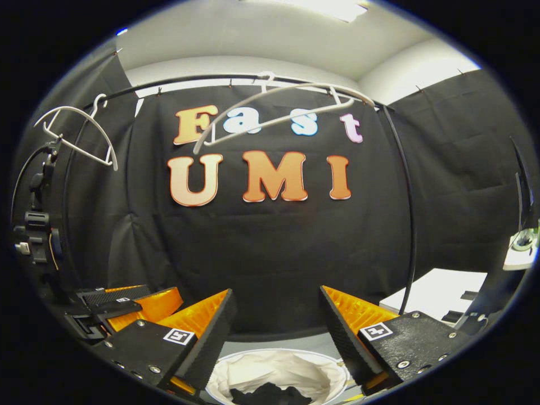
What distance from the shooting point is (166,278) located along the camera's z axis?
2.777 ft

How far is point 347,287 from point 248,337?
769mm

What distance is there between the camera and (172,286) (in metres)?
0.861

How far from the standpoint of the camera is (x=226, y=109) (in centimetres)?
96.3

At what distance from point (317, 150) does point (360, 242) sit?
0.711 m

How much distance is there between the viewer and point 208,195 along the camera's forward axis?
91.6 cm

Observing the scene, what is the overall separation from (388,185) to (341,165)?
17.25 inches

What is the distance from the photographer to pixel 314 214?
3.174ft

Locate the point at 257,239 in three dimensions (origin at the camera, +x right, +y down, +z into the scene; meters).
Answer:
(-0.064, 0.221, 0.926)

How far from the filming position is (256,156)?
95.3cm

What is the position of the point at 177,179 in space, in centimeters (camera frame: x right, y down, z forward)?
(-51.2, -14.9, 89.2)

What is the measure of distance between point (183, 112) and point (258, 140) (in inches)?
21.42

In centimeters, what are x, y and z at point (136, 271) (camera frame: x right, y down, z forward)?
(-75.2, 43.3, 72.5)

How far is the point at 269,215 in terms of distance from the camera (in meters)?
0.940

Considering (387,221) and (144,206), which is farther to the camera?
(387,221)

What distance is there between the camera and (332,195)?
3.203ft

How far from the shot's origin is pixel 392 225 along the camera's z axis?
1.059 metres

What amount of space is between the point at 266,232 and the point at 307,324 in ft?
2.633

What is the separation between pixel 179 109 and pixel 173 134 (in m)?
0.224
